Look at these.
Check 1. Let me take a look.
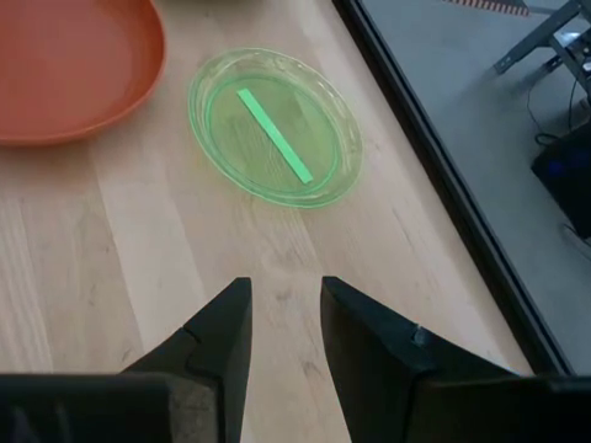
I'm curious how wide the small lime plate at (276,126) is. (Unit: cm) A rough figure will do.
Measured across, the small lime plate at (276,126) comes to 16cm.
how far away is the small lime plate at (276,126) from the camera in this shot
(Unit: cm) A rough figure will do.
The small lime plate at (276,126) sits 34cm from the camera.
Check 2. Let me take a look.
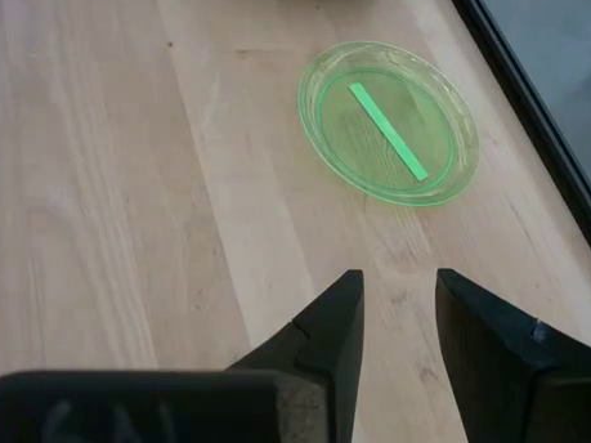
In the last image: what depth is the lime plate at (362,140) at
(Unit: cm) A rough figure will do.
The camera is separated from the lime plate at (362,140) by 33cm.
